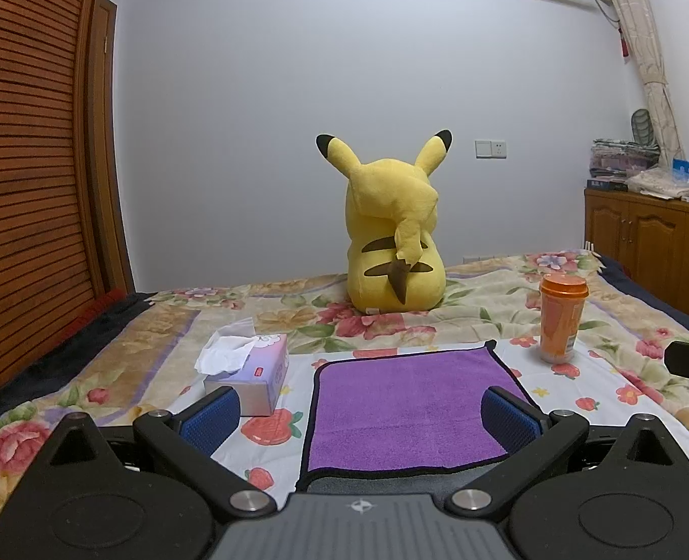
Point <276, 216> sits 1.84 metres from the camera.
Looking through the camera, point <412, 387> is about 0.51 metres away.
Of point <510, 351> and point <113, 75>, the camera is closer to point <510, 351>.
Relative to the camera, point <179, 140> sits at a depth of 1.72 metres.
